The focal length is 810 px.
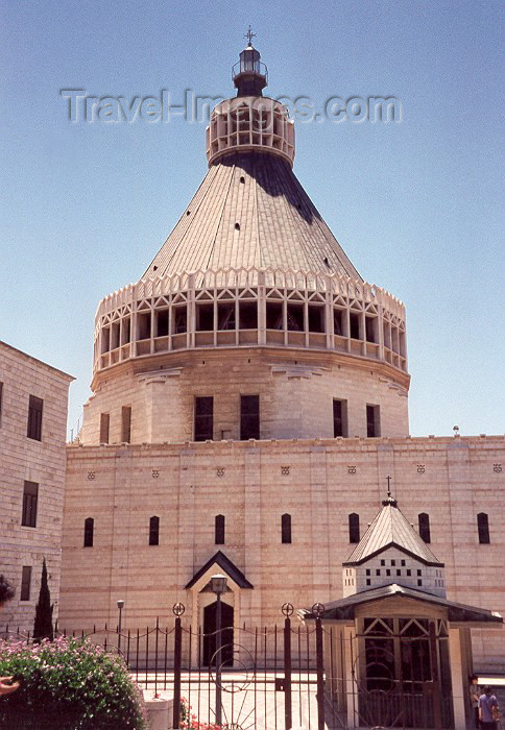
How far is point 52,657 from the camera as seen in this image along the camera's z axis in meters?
13.0

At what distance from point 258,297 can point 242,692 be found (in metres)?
22.1

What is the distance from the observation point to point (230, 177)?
5394 centimetres

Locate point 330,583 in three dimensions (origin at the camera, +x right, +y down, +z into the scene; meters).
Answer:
(3.54, 9.94, 37.00)

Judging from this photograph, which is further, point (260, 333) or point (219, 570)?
point (260, 333)

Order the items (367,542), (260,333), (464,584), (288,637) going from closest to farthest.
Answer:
1. (288,637)
2. (367,542)
3. (464,584)
4. (260,333)

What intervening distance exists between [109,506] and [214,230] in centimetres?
1932

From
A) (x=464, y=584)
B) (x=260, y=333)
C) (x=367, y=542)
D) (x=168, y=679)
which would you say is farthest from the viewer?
(x=260, y=333)

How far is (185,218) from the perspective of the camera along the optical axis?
54.0 meters

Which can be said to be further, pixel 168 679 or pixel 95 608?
pixel 95 608

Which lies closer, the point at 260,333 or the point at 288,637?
the point at 288,637

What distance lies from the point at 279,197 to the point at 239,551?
24.7 meters

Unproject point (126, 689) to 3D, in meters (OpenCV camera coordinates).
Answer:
(-2.01, 5.20, 13.02)

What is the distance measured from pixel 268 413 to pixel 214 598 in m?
10.7

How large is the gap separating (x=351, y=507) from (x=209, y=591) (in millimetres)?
7602

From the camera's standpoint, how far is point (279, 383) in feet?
145

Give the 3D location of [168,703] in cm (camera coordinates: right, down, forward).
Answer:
(-170, 685, 1645)

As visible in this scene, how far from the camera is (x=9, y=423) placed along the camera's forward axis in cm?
3106

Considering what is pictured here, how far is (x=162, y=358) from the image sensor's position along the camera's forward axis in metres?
45.6

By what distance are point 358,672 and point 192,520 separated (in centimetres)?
1765

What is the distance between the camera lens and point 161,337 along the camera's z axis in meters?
45.8

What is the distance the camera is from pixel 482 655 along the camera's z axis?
35.2 metres

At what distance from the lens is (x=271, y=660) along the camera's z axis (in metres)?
36.3
